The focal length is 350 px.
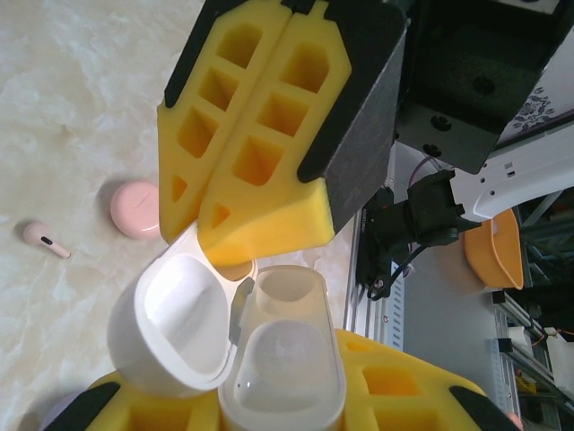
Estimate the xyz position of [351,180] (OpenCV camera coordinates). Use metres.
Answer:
(0.018, -0.009, 0.089)

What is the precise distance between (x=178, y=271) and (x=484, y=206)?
0.423m

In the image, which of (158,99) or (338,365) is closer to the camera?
(338,365)

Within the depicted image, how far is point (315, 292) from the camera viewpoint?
0.091 m

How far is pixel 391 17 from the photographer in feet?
0.232

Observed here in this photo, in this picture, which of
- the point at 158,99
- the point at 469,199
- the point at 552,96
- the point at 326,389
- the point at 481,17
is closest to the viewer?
the point at 326,389

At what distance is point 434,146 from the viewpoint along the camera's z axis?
0.123 m

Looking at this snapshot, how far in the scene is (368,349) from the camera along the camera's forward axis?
0.252ft

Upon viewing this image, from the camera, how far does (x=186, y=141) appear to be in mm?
92

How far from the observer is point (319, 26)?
77 mm

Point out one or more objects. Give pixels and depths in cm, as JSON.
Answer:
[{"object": "pink case", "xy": [134, 208], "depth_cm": 28.1}]

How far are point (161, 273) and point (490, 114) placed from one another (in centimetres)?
9.8

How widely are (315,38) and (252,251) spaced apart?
5.3cm

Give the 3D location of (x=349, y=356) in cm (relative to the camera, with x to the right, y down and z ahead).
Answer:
(1.4, 2.9, 7.3)

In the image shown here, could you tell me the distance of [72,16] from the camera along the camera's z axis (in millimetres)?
313

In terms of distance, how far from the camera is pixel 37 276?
240 mm

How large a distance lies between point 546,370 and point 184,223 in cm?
108.8

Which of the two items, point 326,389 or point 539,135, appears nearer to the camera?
point 326,389
